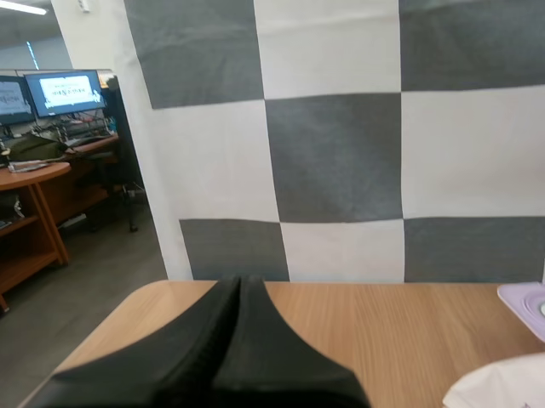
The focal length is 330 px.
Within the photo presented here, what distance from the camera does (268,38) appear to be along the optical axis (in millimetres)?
349

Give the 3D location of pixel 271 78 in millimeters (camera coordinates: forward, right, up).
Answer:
(364, -8, 137)

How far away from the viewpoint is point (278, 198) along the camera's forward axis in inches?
16.47

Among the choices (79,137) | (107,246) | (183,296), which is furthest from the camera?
(79,137)

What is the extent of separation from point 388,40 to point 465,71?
0.256ft

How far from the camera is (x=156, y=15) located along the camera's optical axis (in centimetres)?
36.9

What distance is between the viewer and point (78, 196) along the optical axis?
2359mm

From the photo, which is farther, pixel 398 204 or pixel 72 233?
pixel 72 233

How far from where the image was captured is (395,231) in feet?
1.330

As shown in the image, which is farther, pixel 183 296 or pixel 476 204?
pixel 183 296

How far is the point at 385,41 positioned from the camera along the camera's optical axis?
1.049ft

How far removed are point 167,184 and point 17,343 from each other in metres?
1.391

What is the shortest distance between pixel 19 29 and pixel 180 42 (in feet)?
13.264

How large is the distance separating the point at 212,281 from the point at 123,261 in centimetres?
158.9

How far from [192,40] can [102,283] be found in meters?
1.637

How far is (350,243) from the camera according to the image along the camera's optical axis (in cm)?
42.1

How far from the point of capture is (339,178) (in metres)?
0.392

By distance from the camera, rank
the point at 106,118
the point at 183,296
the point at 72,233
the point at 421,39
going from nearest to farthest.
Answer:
1. the point at 421,39
2. the point at 183,296
3. the point at 72,233
4. the point at 106,118

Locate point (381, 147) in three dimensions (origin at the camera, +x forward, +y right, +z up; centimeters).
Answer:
(36.9, 11.5, 6.2)

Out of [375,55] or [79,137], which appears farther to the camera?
[79,137]

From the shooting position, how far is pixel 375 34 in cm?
32.0

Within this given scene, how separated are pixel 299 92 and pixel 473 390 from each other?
306 millimetres

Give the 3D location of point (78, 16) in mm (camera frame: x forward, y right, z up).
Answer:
(3086, -1881, 1762)
